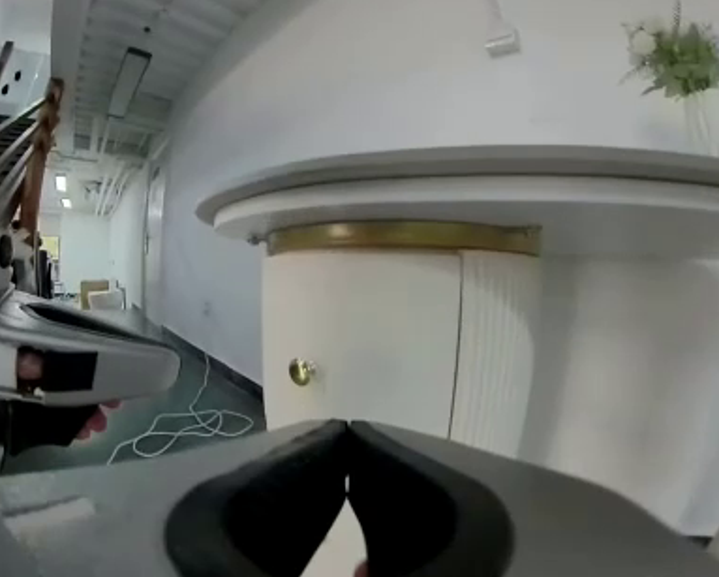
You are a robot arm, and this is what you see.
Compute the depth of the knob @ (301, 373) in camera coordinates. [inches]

It's about 10.1 inches away.

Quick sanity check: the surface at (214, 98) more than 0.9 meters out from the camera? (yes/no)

Yes

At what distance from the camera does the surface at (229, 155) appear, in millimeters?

Looks like 1518 millimeters.

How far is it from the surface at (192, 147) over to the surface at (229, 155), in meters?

Close to 0.842 meters.

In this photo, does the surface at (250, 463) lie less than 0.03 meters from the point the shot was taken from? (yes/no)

No

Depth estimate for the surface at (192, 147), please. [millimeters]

About 1986 millimeters from the camera.

